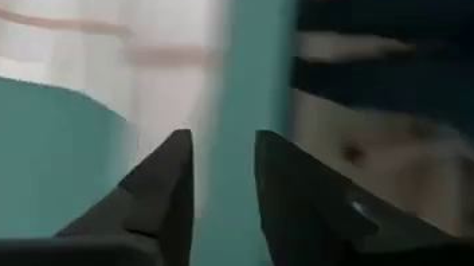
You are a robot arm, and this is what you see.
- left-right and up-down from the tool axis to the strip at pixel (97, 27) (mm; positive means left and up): (+79, -24)
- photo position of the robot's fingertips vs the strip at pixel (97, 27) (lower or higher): lower
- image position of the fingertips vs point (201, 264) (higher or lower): higher
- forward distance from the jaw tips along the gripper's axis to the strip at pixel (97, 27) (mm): 237
